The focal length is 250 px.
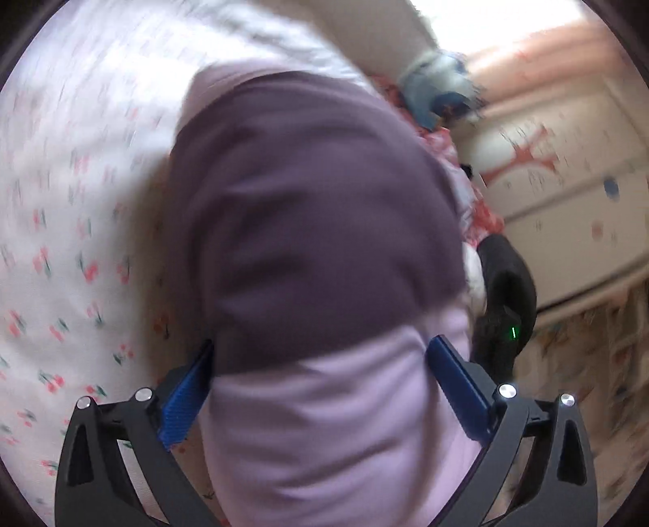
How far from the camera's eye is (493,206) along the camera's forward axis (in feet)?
4.088

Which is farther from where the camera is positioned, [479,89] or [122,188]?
[479,89]

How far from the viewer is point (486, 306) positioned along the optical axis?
57.2 cm

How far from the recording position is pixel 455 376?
85mm

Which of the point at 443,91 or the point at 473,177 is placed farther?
the point at 473,177

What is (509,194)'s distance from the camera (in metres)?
1.165

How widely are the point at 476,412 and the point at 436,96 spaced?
1.281m

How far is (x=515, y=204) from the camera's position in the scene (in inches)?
44.98

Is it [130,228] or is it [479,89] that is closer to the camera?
[130,228]

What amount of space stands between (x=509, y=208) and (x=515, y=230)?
0.142m

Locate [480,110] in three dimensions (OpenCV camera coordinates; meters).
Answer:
(0.835, -0.869, 0.943)

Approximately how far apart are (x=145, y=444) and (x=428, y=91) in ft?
4.280

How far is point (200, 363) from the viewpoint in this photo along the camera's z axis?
9.0 cm

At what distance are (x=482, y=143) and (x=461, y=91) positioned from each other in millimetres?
583

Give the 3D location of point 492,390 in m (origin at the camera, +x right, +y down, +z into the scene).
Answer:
(0.061, 0.044, 0.069)

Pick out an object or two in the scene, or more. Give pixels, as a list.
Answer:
- cream cabinet (568, 195)
- bedspread (69, 211)
- two-tone purple garment (316, 227)

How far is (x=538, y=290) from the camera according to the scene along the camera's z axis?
1036 millimetres

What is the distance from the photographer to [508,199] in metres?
1.174
